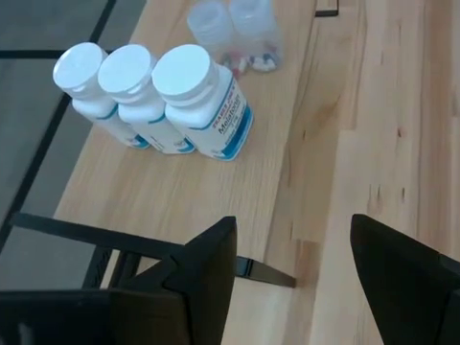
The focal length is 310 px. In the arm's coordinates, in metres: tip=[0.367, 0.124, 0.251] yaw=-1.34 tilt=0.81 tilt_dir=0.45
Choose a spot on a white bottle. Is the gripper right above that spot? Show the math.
White bottle: at (209, 113)
Going straight down, the gripper lands at: (329, 290)
Error right in the picture: about -0.057 m
Error up in the picture: about 0.093 m
Picture right, in the arm's axes = (cos(yaw), sin(yaw)) = (cos(-1.34), sin(-1.34)) = (0.229, -0.973)
Picture up, in the arm's axes = (-sin(yaw), cos(yaw)) = (0.973, 0.229)
Move = error right * picture right + error up * picture up = -0.057 * (0.229, -0.973) + 0.093 * (0.973, 0.229) = (0.077, 0.077) m
Goal = tip + move = (0.367, 0.124) + (0.077, 0.077) = (0.444, 0.201) m
Length of the move = sqrt(0.077^2 + 0.077^2) = 0.109 m
Lined up (within 0.02 m)? 0.109 >= 0.02, so no
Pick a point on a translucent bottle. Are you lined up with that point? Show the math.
Translucent bottle: at (209, 22)
Going straight down, the gripper lands at: (329, 290)
Error right in the picture: about -0.066 m
Error up in the picture: about 0.183 m
Picture right, in the arm's axes = (cos(yaw), sin(yaw)) = (cos(-1.34), sin(-1.34)) = (0.229, -0.973)
Picture up, in the arm's axes = (-sin(yaw), cos(yaw)) = (0.973, 0.229)
Move = error right * picture right + error up * picture up = -0.066 * (0.229, -0.973) + 0.183 * (0.973, 0.229) = (0.163, 0.106) m
Goal = tip + move = (0.367, 0.124) + (0.163, 0.106) = (0.530, 0.230) m
Length of the move = sqrt(0.163^2 + 0.106^2) = 0.194 m
Lined up (within 0.02 m)? 0.194 >= 0.02, so no
